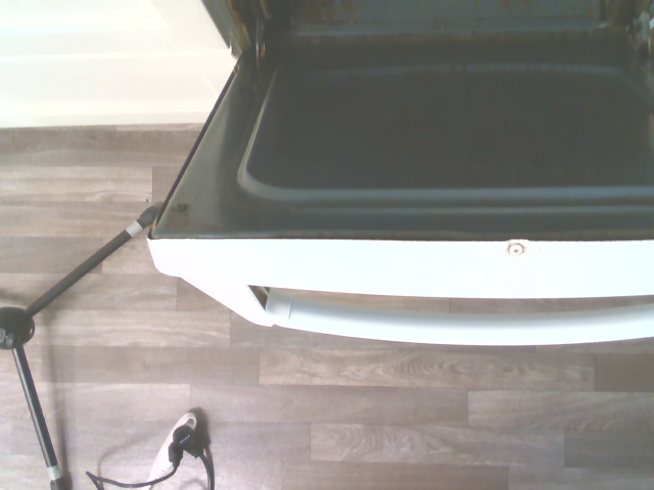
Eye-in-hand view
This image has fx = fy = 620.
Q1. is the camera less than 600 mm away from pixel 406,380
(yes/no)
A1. No

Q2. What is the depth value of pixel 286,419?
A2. Roughly 1124 mm

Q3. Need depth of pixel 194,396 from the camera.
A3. Roughly 1134 mm

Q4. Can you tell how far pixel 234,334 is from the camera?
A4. Roughly 1134 mm

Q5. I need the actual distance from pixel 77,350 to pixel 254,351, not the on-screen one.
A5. Roughly 328 mm

